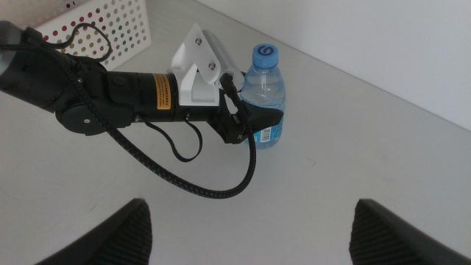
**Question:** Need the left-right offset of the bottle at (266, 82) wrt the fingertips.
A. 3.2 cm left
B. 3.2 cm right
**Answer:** B

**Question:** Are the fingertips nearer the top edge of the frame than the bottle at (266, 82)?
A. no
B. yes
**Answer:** A

